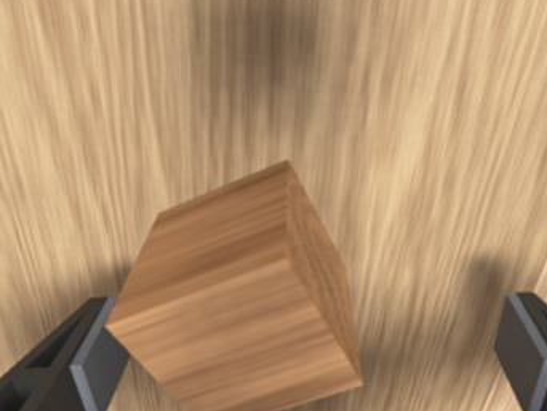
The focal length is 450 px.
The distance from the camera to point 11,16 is 0.094 m.
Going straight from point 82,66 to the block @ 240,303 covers 0.061 m.
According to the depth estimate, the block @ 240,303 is 0.084 m from the camera.
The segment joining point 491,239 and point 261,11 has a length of 0.084 m.
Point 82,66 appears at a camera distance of 0.099 m.
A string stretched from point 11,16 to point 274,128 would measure 0.059 m.
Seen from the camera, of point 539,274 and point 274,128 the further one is point 539,274.
